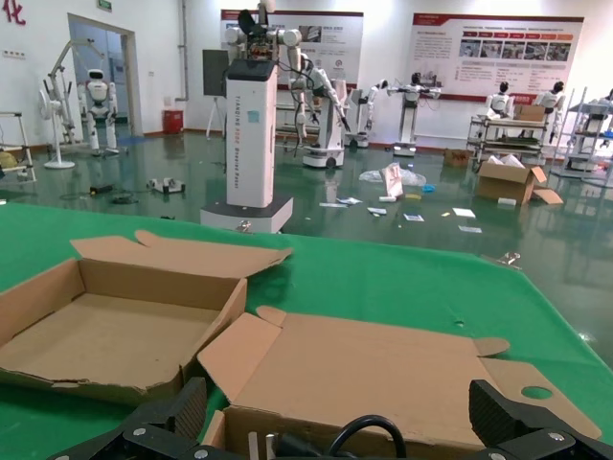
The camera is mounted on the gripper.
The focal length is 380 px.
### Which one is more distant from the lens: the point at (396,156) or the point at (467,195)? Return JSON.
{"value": "point at (396,156)"}

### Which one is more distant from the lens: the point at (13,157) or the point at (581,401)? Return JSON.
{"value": "point at (13,157)"}

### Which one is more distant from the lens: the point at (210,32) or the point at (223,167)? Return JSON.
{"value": "point at (210,32)"}

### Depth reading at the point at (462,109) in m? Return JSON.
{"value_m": 6.40}

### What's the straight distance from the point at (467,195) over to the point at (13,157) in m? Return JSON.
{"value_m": 5.20}

